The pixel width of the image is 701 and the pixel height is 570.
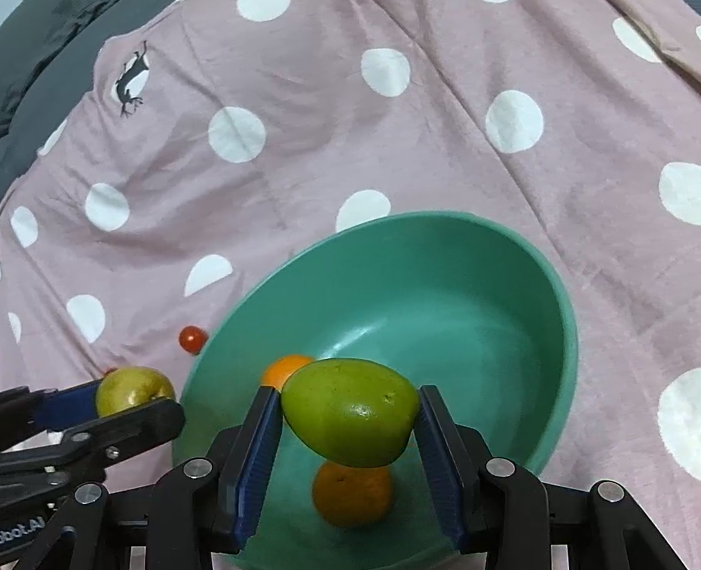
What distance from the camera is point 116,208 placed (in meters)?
0.426

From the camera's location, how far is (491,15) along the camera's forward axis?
0.328 metres

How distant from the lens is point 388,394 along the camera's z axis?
4.15 inches

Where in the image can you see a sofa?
(58, 25)

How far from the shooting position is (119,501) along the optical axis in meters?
0.065

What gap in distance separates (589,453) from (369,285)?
0.175 meters

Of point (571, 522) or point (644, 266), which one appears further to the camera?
point (644, 266)

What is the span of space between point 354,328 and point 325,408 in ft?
0.550

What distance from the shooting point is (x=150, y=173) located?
16.33 inches

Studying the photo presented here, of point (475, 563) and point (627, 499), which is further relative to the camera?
point (475, 563)

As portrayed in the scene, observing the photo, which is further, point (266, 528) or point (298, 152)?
point (298, 152)

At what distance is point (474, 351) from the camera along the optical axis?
22.4 centimetres

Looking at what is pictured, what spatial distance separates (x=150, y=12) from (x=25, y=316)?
0.545 m

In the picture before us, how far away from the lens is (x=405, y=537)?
15.5 centimetres

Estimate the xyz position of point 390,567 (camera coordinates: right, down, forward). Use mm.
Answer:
(12, 82, 90)

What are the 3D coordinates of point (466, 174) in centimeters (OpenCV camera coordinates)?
(12.1, -11.5, 37.7)

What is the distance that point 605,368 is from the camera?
18.8 centimetres

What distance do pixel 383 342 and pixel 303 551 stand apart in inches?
5.83
